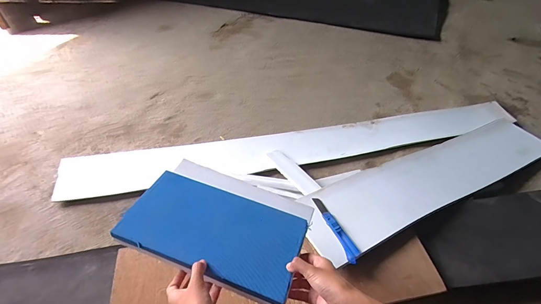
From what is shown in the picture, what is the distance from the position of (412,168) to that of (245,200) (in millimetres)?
573

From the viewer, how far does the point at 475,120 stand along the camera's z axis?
1.020m

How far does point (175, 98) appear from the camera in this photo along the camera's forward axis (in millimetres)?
1177

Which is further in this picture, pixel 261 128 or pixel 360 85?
pixel 360 85

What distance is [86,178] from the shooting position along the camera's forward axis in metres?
0.906

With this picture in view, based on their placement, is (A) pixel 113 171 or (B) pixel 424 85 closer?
(A) pixel 113 171

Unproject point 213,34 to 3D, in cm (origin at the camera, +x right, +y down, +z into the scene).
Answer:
(-30.1, -61.9, 154.0)

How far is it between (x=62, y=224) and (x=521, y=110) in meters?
1.599

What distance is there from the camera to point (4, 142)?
103.9 cm

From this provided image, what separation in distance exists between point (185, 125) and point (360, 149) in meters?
0.625

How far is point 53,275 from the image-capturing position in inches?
26.32

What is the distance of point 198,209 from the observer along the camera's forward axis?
0.507 metres

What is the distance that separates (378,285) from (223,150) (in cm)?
58.7

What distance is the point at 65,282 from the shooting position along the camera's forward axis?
657 millimetres

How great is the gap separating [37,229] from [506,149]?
142.6 centimetres

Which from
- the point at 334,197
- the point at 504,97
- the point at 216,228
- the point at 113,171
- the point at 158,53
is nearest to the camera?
the point at 216,228

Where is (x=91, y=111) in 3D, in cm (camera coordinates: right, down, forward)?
(-68.5, -15.6, 112.6)

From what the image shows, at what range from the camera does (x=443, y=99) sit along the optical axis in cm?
119.8

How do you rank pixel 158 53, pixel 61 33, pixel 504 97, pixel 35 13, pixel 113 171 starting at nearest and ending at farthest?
pixel 113 171, pixel 504 97, pixel 158 53, pixel 61 33, pixel 35 13

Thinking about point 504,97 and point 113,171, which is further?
point 504,97

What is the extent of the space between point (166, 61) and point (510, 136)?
4.535 ft

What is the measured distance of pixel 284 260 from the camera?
456 millimetres

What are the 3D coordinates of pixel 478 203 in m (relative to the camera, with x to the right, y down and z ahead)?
(0.533, 0.132, 0.752)
